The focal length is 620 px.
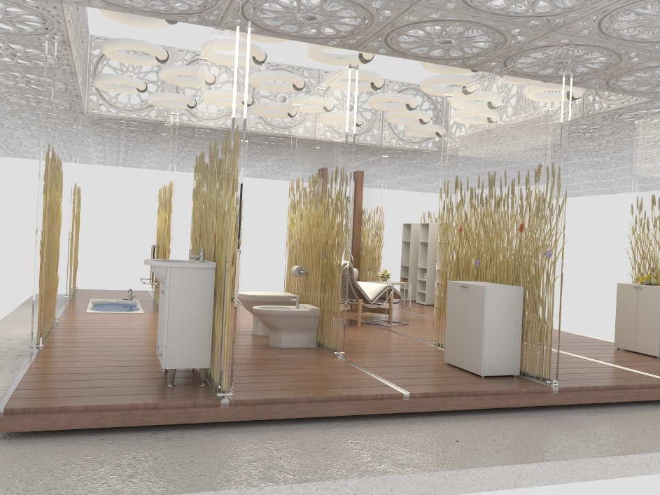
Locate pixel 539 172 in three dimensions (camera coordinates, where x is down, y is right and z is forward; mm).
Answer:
(-593, 1661, 4899)

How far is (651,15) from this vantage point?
4580mm

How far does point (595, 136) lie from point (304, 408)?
7136 mm

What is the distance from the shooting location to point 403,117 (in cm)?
1002

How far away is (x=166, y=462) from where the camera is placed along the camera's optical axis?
3197 mm

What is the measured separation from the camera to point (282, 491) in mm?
2972

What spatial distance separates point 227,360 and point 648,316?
470cm

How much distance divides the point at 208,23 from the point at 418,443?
3.72 metres

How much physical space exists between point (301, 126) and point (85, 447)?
434cm

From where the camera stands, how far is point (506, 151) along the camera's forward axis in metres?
5.33

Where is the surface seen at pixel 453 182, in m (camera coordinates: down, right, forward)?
(-0.64, 1.23, 6.13)

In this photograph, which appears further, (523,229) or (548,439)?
(523,229)

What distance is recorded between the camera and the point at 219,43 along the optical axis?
4.46m

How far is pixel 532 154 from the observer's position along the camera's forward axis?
499 centimetres

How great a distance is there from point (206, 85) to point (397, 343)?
10.6 feet

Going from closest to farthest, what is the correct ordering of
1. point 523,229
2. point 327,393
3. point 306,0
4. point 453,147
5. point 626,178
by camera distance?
point 327,393, point 523,229, point 306,0, point 453,147, point 626,178

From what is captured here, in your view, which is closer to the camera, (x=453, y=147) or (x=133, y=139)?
(x=453, y=147)

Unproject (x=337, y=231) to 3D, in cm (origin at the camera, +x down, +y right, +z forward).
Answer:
(-15, 7, 558)

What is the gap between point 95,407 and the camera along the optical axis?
11.8 ft

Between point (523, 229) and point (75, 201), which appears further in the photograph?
point (75, 201)

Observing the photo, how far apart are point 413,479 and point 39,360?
3078 millimetres

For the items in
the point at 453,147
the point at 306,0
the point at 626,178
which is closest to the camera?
the point at 306,0

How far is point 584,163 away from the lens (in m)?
11.9
